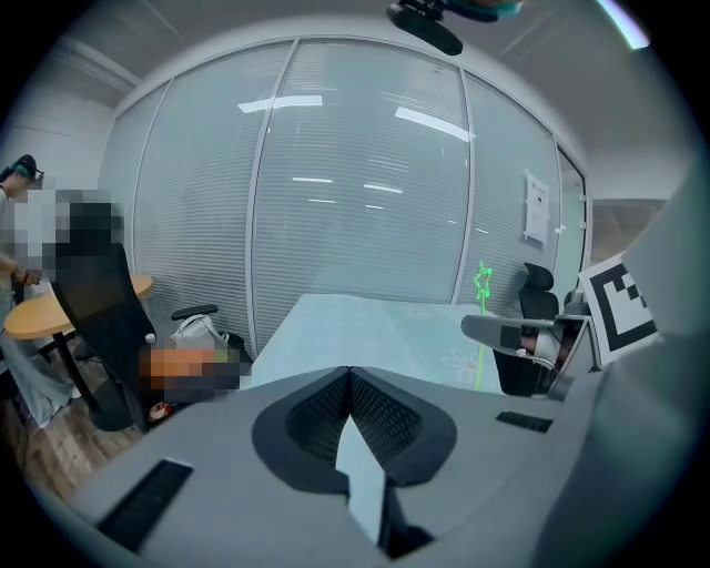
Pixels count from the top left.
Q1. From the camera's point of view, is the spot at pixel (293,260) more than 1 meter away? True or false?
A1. False

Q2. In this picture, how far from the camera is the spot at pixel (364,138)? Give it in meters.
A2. About 0.656 meters

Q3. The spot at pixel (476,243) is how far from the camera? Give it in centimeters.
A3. About 80.6 centimeters

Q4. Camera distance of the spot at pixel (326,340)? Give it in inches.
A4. About 17.3 inches

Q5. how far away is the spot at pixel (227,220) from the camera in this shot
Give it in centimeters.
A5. About 71.7 centimeters

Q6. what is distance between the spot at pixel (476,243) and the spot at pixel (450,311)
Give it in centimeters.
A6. About 42.1 centimeters

